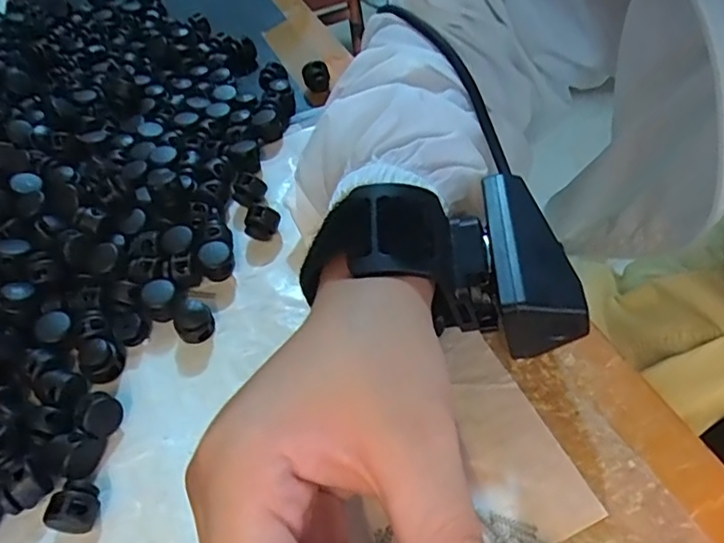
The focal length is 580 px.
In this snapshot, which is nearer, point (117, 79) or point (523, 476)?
point (523, 476)

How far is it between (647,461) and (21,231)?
28.9cm

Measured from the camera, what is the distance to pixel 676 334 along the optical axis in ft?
1.181

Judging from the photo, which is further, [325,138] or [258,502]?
[325,138]

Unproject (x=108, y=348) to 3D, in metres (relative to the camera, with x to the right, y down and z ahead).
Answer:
(-0.110, 0.034, 0.253)

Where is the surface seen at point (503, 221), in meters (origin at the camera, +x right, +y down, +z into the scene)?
(0.053, -0.019, 0.220)

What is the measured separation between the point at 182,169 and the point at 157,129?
4.7 centimetres

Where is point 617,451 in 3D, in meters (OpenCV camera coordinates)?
(0.095, 0.067, 0.217)

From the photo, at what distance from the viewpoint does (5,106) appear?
37.0 cm

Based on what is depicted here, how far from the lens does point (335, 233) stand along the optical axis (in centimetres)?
21.0

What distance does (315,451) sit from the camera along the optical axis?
0.465 ft

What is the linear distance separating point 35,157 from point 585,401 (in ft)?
0.988

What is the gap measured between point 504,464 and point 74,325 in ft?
0.629

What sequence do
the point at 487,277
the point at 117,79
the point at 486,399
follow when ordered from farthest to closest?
the point at 117,79, the point at 486,399, the point at 487,277

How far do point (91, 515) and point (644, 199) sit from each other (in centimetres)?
29.1

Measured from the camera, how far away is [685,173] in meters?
0.271

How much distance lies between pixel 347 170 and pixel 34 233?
15.7 cm

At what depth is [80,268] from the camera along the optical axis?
27.2 centimetres

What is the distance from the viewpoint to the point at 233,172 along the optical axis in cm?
31.7

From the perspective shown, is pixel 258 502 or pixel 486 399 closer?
pixel 258 502

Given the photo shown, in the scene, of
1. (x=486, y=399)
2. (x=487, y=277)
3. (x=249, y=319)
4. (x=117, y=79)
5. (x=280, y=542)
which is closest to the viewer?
(x=280, y=542)

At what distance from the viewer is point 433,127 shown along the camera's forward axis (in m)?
0.237

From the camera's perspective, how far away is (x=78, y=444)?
0.728 ft
